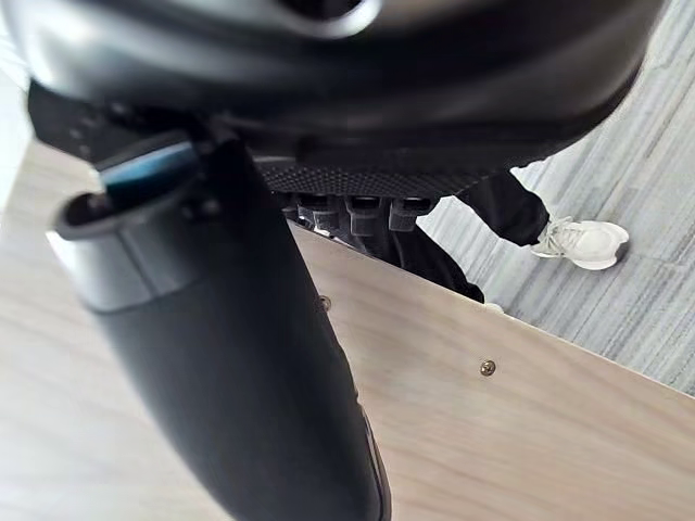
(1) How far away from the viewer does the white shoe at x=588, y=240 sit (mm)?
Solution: 872
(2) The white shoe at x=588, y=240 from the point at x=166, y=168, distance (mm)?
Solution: 1047
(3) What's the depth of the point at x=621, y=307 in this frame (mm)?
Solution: 796
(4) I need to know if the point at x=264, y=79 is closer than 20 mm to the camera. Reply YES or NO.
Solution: NO
